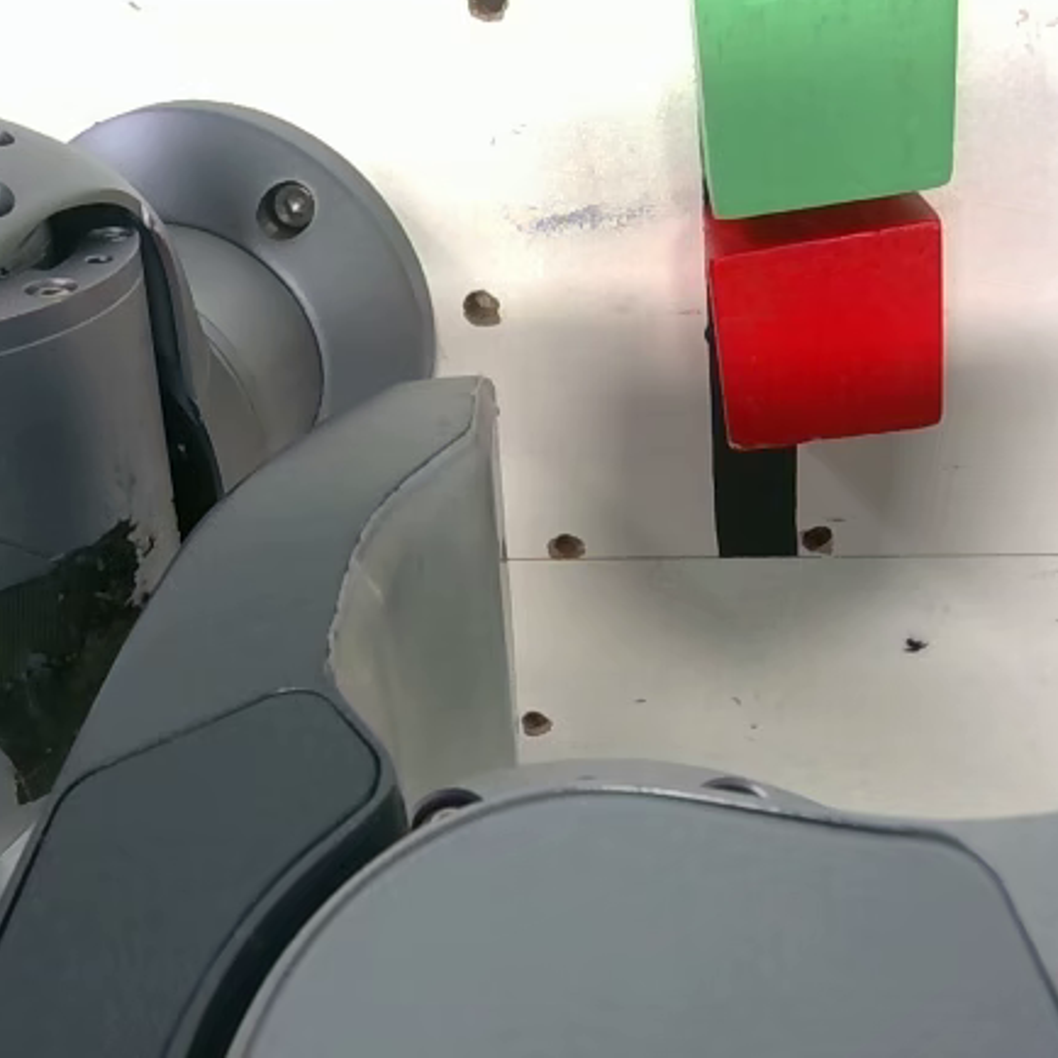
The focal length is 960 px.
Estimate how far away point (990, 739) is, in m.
0.266
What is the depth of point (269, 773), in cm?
6.9
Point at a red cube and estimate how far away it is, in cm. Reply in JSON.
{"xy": [827, 296], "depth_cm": 17.1}
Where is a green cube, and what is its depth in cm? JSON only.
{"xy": [822, 32], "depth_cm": 15.0}
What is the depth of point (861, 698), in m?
0.267
